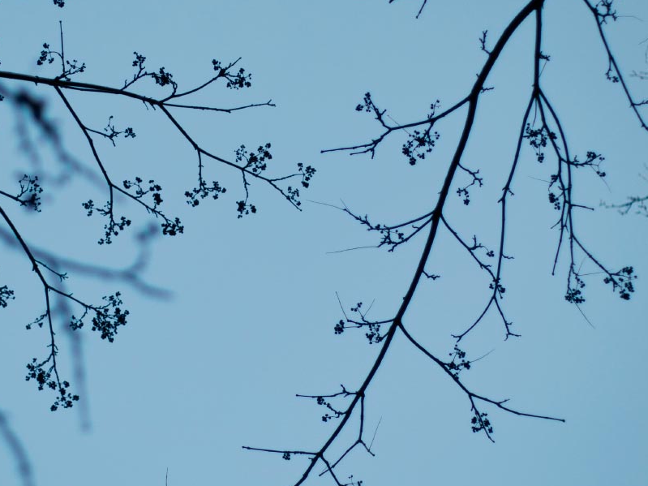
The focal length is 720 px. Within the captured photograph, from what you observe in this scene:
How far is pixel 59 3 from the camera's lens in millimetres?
2900

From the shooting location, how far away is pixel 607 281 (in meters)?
3.42

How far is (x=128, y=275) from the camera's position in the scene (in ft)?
9.61

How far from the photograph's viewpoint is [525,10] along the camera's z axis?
3271 millimetres

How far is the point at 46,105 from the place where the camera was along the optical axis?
114 inches

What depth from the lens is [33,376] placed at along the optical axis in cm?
277

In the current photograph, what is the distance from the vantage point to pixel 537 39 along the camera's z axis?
3357 mm

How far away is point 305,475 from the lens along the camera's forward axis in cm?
311
